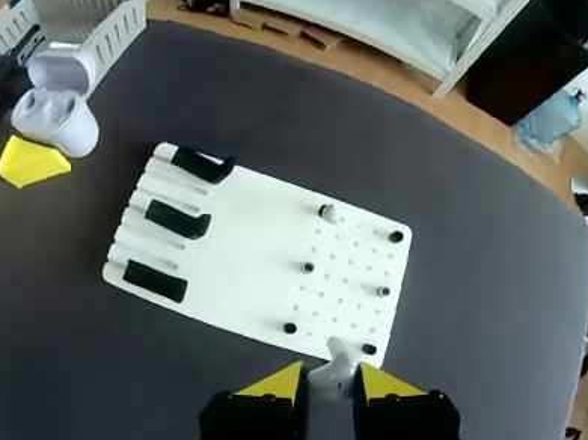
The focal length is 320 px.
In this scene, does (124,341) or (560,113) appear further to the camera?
(560,113)

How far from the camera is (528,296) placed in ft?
1.092

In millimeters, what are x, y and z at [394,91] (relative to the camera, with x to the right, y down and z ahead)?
(450, -620, 1369)

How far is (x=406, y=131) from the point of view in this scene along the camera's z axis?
380 millimetres

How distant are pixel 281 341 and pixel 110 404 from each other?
19.7 centimetres

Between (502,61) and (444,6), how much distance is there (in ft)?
1.725

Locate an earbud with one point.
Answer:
[333, 366]

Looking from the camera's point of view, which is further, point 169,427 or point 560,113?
point 560,113

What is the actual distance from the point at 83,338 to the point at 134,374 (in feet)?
0.227

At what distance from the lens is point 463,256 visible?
33.7 cm

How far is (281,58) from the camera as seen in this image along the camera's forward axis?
39.4 centimetres

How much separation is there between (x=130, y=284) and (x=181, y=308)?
0.059 m

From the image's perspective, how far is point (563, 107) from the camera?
1.096 meters

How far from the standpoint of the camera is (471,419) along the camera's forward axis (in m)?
0.275

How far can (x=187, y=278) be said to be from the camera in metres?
0.290

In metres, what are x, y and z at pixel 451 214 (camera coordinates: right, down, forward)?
(0.188, -0.009, 0.352)

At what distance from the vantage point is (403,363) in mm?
291

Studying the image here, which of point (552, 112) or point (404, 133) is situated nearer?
point (404, 133)
